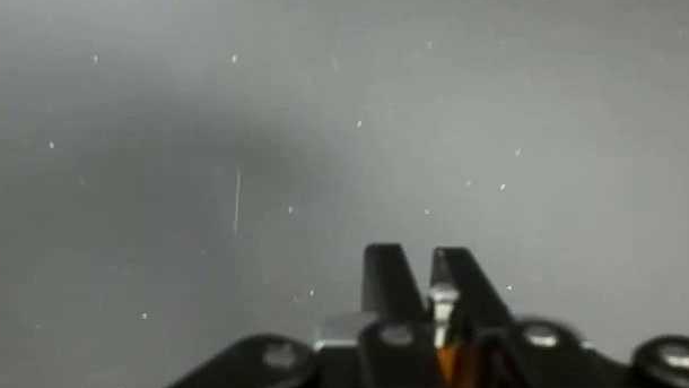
Question: ok so pixel (543,372) and pixel (496,43), which one is further away from the camera in this shot
Use a full sentence.
Answer: Between pixel (543,372) and pixel (496,43), the more distant from the lens is pixel (496,43).

Question: Estimate depth: pixel (276,53). Use a full sentence.
Answer: The z-distance from the camera to pixel (276,53) is 29.3 cm.

Question: What distance is pixel (162,156) from the camera at? Use a full sentence.
Answer: The z-distance from the camera to pixel (162,156) is 29.2 cm.

Question: Measure the straight-line distance from pixel (291,7) to pixel (461,317). Use a full sentence.
Answer: Pixel (461,317) lies at a distance from pixel (291,7) of about 17.3 cm.

Question: How much further from the camera does pixel (291,7) appear to be than pixel (461,317)? Use a full sentence.
Answer: Subtracting the depth of pixel (461,317) from that of pixel (291,7) gives 14.4 cm.

Question: Estimate depth: pixel (512,214). Use a full sentence.
Answer: The camera's distance to pixel (512,214) comes out to 31.7 cm.

